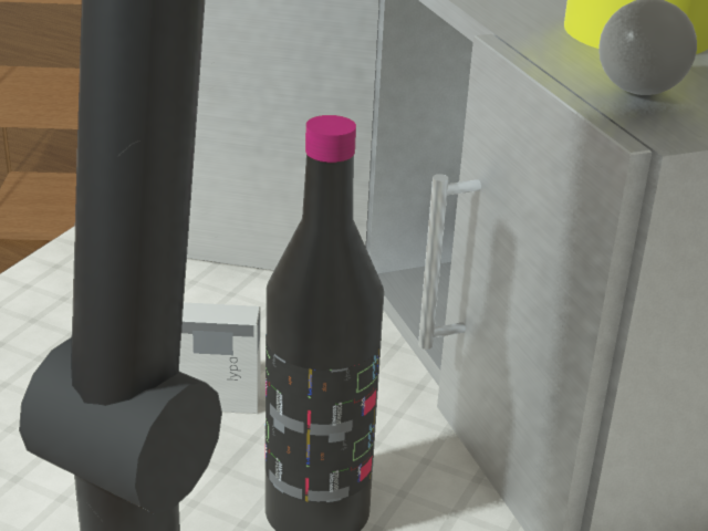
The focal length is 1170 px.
> What is the distance between the ball at <647, 47> and the box at <224, 352>, measured point to point?
That's roughly 40.6 centimeters.
> From where this photo was taken, how far away is the ball at <647, 47>?
67.2 centimeters from the camera.
> How far does the box at <224, 352> lie from the point of view of this shot?
Approximately 90.6 centimeters.
> How far away from the viewer does the bottle at <323, 351> sit?
Depth: 72.8 centimeters.
> nearer the camera? the spot at pixel <451, 292> or the spot at pixel <691, 343>
Should be the spot at pixel <691, 343>.
> What's the camera's distance to the spot at pixel <468, 300>?
86.1 centimeters.
> How far is the bottle at <323, 351> from the spot at pixel <468, 300>?
That's roughly 17.0 centimeters.
